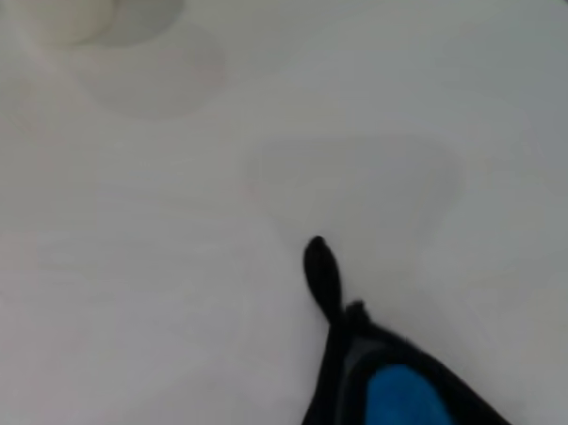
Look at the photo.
[request] For this image, determine the depth of the surface at <450, 102>. Report lengths in cm. Leave out the unit.
[reply] 29.3
[request] What distance is the surface at <308, 260> from the camera at (cm)? Leave out the unit.
[reply] 24.3
[request] Camera-to-surface at <176, 136> range (cm)? Leave out the unit.
[reply] 27.7
[request] In terms of distance to the camera, which is greater: the surface at <49, 76> or the surface at <541, 347>?
[reply] surface at <49, 76>
[request] Where along the depth axis is the surface at <15, 17>, counting from the camera (cm)? Leave out the unit.
[reply] 29.8
[request] I want to know how far the surface at <176, 136> is from the surface at <450, 102>. Report lengths in cm. Leave out the unit.
[reply] 14.0
[request] camera to the surface at <110, 15> distance pls
Report lengths in cm. Leave out the unit.
[reply] 31.4
[request] How far is the surface at <308, 260> located from the surface at <110, 15> (cm)? Leave out the unit.
[reply] 18.0
